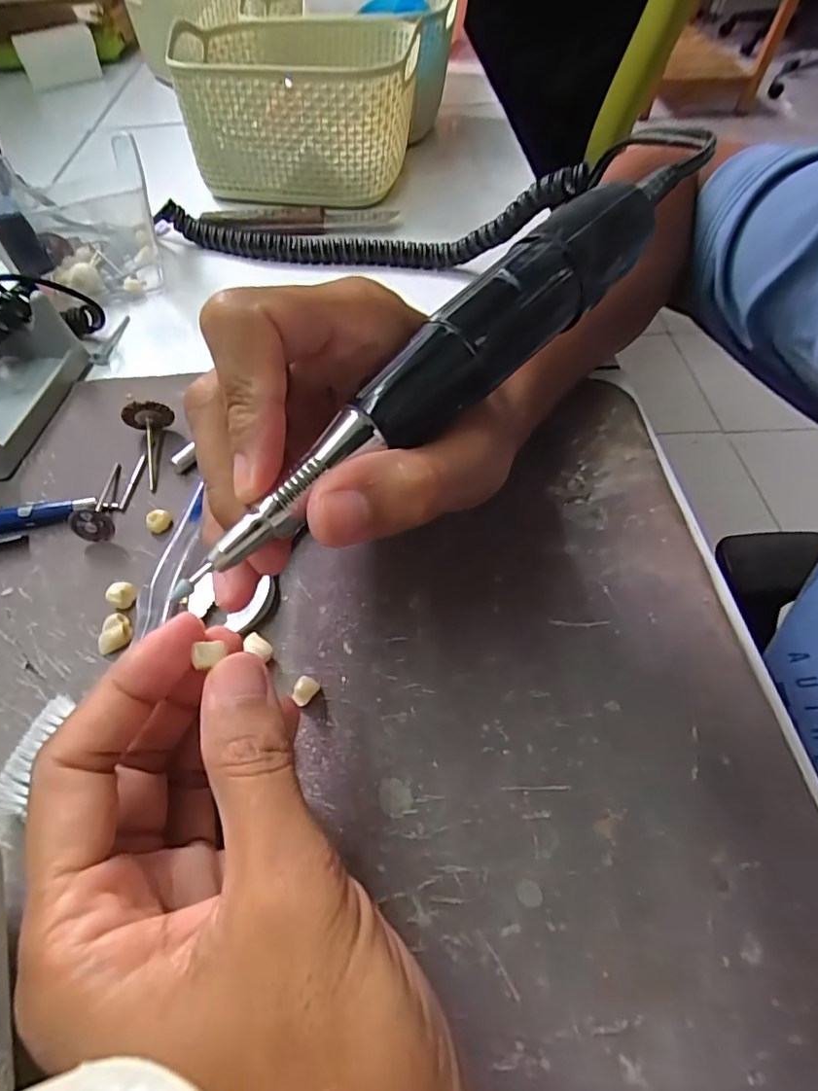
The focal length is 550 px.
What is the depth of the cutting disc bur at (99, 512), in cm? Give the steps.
Endpoints: (121, 466), (69, 525)
Real size ≈ 3.5 cm
Size in pixels = √((121 − 69)² + (525 − 466)²) = 79 px
Distance from the camera = focal length × real size / size in pixels = 550 × 3.5 / 79 = 24.4 cm
